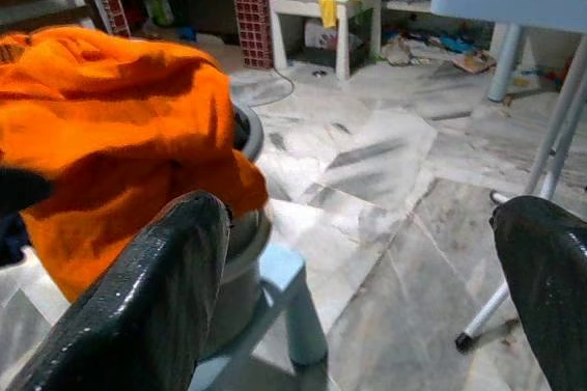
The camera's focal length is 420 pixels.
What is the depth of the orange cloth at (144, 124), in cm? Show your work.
Real span ~ 17.1 cm
Edges: (32, 170), (228, 90)
Apparent span = sqrt((228 - 32)**2 + (170 - 90)**2) = 212 px
Depth = focal length * real span / apparent span = 420 * 17.1 / 212 = 33.9 cm
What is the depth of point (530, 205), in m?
0.091
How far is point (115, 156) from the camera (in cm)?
32.9
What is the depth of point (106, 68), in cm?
35.6
